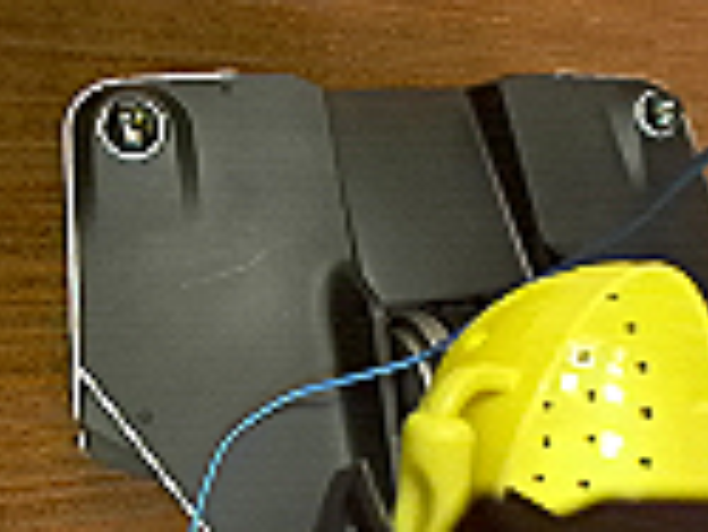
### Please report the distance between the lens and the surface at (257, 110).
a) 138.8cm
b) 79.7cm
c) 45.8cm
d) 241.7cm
c)

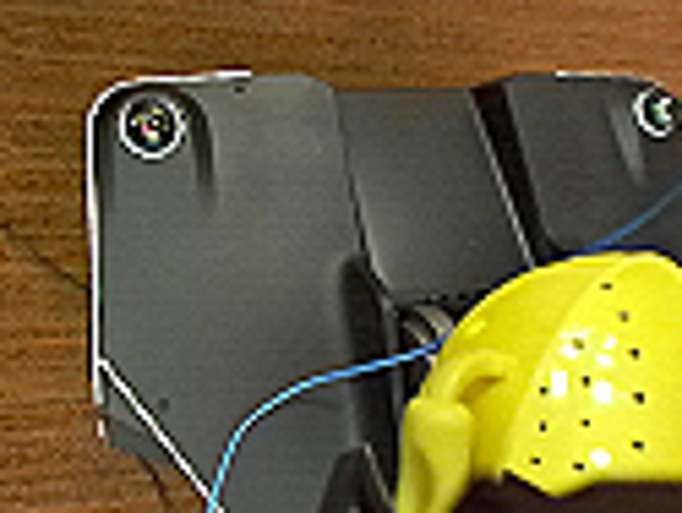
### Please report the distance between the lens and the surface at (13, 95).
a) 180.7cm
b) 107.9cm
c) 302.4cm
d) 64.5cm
d)

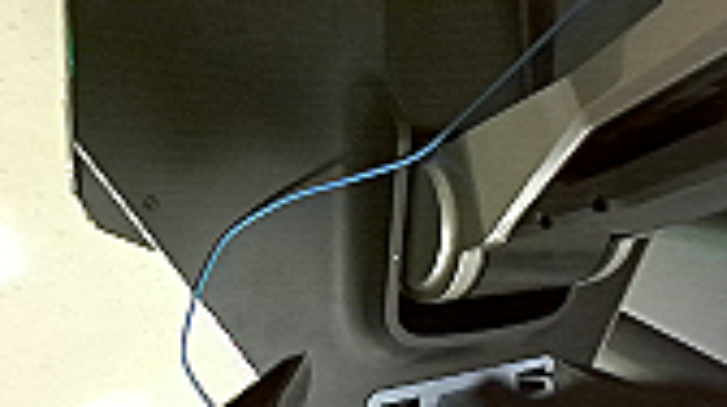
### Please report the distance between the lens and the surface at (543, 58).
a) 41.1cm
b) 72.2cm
a)

